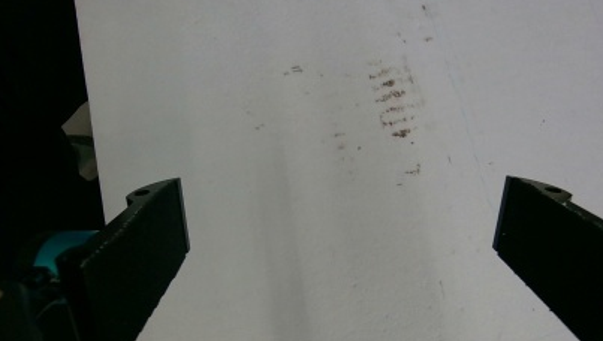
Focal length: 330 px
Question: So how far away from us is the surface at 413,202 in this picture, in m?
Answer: 0.268

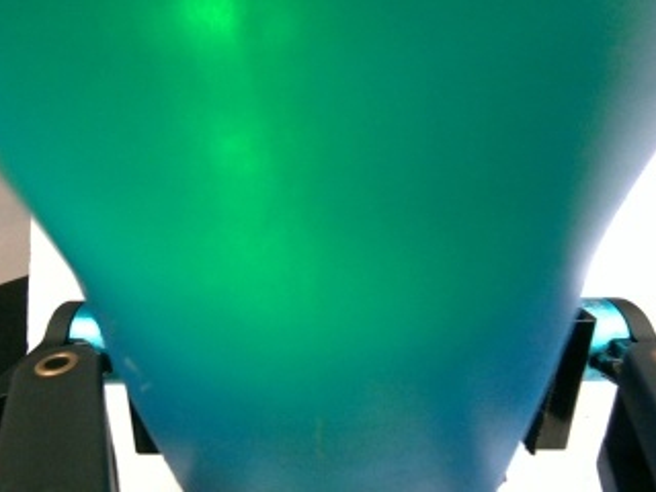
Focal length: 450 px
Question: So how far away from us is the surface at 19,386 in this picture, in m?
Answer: 0.060

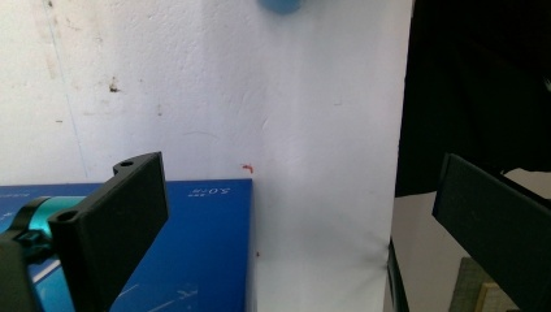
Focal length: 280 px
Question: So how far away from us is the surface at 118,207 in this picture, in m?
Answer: 0.071

